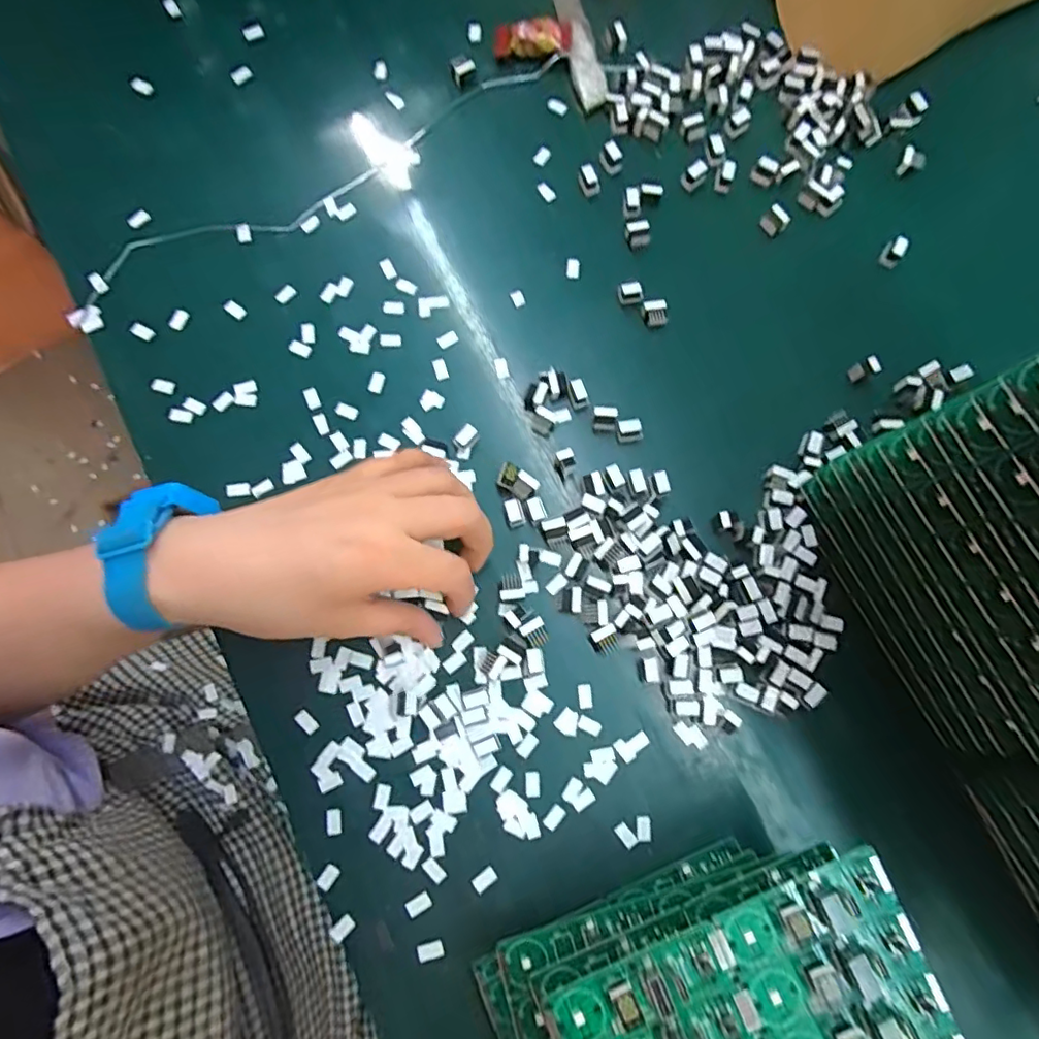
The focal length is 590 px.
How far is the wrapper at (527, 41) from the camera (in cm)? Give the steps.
Edge pixels: (493, 40), (570, 38)
Real span ≈ 4.9 cm
Span in the image = √((570 - 493)² + (40 - 38)²) = 77 px
Distance from the camera = focal length · real span / span in the image = 590 · 4.9 / 77 = 37.5 cm
